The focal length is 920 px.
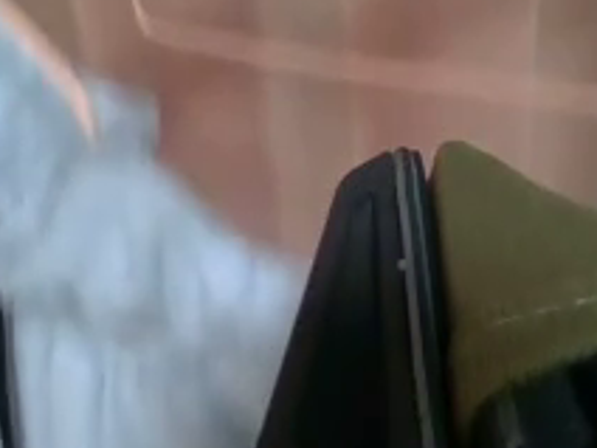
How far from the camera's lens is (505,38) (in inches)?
26.55

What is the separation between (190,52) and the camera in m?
0.598

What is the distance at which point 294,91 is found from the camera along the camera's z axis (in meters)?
0.640

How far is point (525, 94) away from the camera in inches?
27.65

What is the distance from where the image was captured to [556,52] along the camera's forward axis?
691mm

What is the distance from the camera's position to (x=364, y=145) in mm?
682

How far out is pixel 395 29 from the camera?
2.104 ft

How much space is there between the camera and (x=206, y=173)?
65.4 cm
